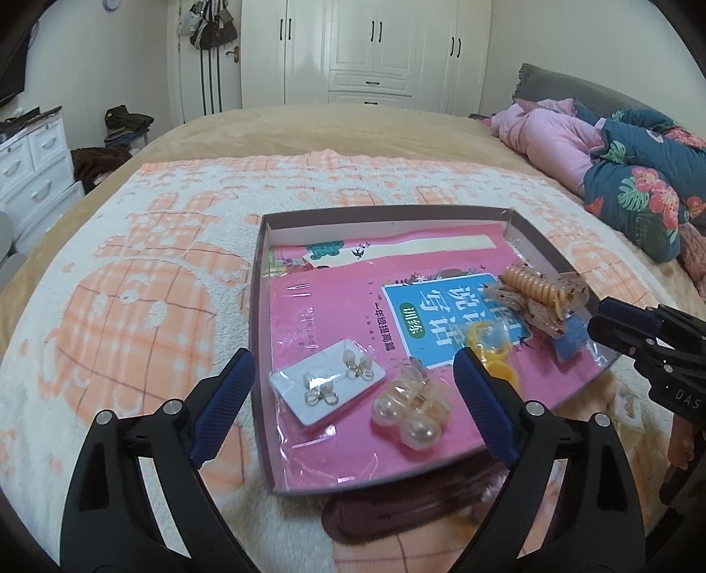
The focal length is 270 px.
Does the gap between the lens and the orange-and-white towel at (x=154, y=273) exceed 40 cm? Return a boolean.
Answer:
false
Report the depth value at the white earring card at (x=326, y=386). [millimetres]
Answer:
around 151 mm
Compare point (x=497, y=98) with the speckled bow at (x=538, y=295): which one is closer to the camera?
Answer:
the speckled bow at (x=538, y=295)
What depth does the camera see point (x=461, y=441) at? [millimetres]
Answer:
around 136 mm
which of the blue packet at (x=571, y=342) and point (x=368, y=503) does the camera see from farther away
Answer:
the blue packet at (x=571, y=342)
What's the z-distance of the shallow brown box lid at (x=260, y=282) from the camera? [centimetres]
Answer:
around 19.2 cm
